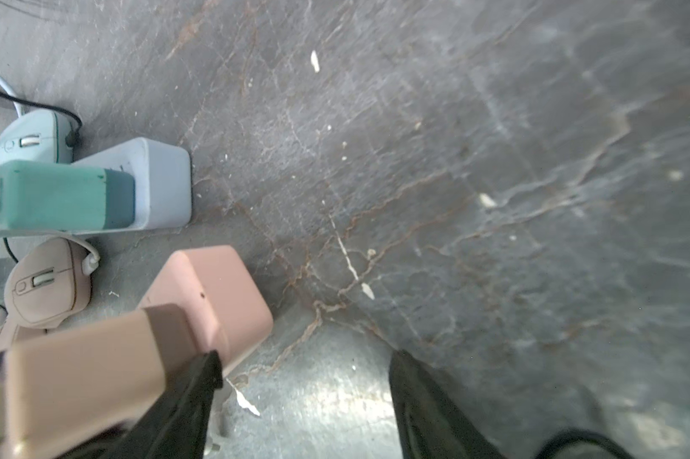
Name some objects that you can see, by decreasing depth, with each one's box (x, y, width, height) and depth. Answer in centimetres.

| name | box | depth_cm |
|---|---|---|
| beige computer mouse | [4, 238, 87, 91] | 21.2 |
| white power strip | [73, 137, 119, 97] | 14.6 |

